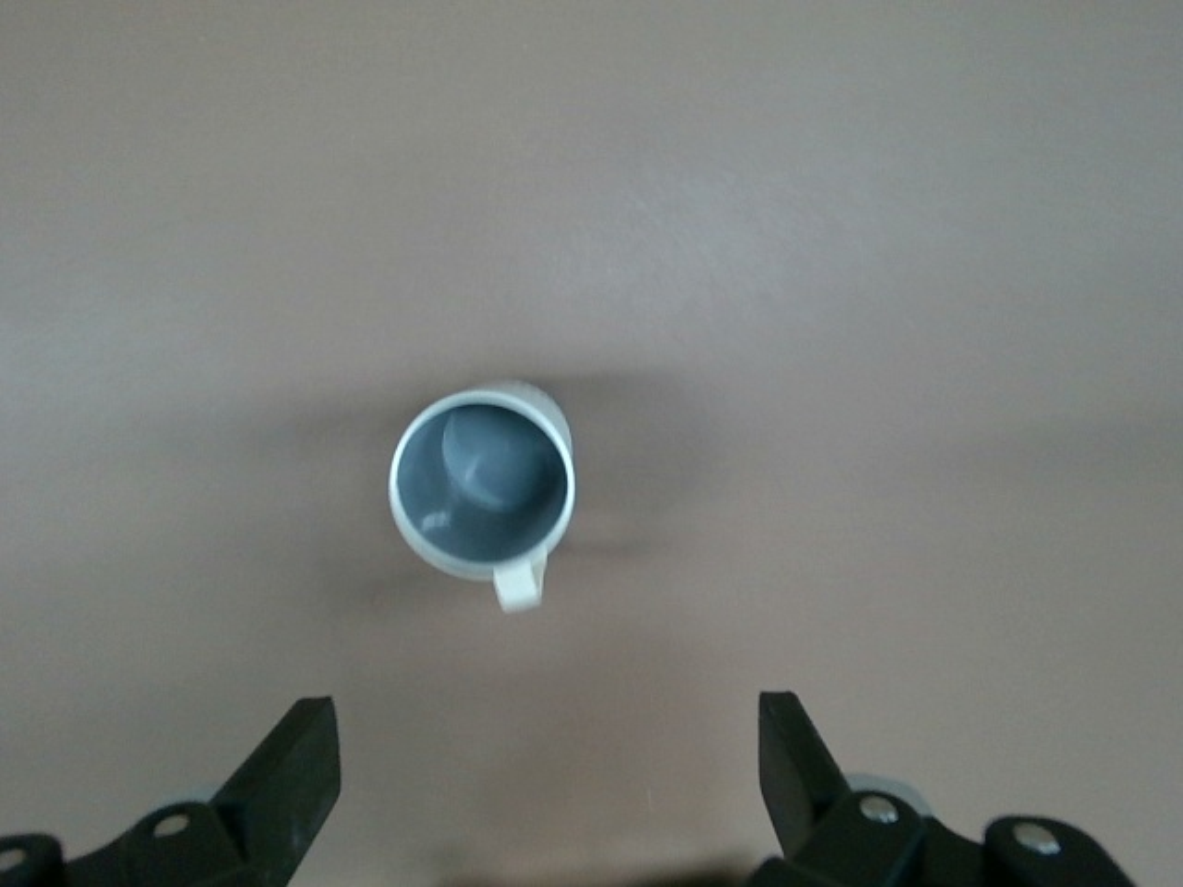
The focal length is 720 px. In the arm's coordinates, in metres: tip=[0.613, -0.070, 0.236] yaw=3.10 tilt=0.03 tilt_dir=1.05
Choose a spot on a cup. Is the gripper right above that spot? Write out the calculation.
Cup: at (483, 470)
Spot straight below the gripper: (579, 488)
Error right in the picture ≈ -0.054 m
Error up in the picture ≈ 0.012 m
Picture right, in the arm's axes = (cos(yaw), sin(yaw)) = (cos(3.10), sin(3.10)) = (-0.999, 0.042)
Picture up, in the arm's axes = (-sin(yaw), cos(yaw)) = (-0.042, -0.999)
Move = error right * picture right + error up * picture up = -0.054 * (-0.999, 0.042) + 0.012 * (-0.042, -0.999) = (0.053, -0.014) m
New position = tip + move = (0.613, -0.070) + (0.053, -0.014) = (0.666, -0.084) m
Distance to move = sqrt(0.053^2 + (-0.014)^2) = 0.055 m
Lined up (within 0.02 m)? 0.055 >= 0.02, so no
